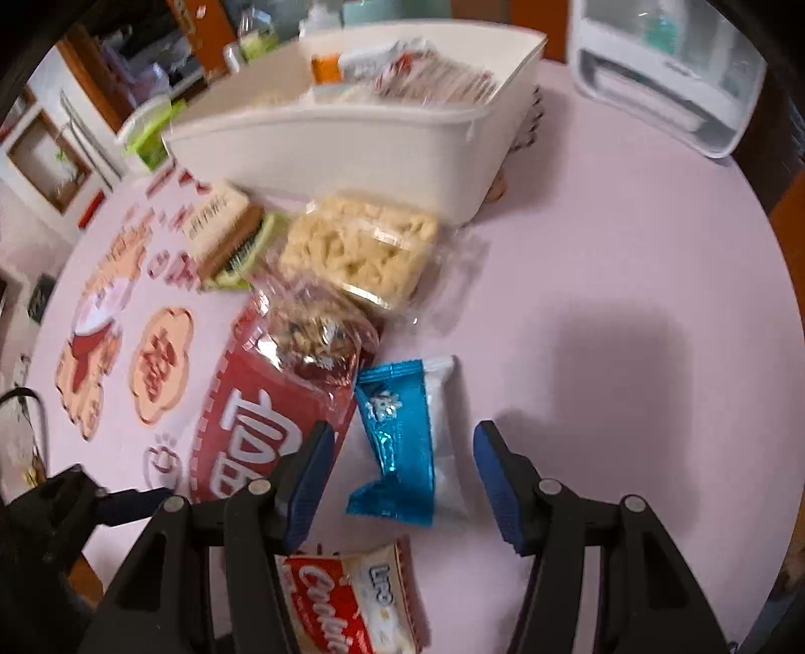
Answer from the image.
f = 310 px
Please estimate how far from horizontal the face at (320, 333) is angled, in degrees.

24

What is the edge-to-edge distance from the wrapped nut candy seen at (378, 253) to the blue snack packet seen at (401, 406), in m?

0.024

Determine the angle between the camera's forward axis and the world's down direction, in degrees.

25

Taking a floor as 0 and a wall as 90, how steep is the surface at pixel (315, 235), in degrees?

5

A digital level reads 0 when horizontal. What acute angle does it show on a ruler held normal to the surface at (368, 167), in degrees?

3

